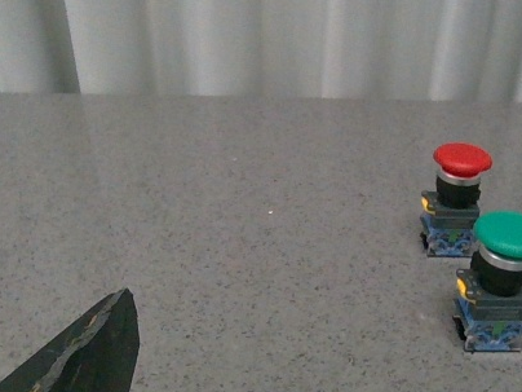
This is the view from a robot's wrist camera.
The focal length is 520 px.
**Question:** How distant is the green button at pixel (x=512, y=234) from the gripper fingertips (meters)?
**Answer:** ~0.191 m

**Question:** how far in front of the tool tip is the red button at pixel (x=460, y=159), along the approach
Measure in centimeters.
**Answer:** ~22.5 cm

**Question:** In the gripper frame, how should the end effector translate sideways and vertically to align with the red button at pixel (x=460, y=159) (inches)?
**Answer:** right by 4.1 in, then down by 3.3 in

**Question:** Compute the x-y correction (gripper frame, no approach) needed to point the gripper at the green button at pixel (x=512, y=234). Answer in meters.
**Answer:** right by 0.105 m, then down by 0.082 m

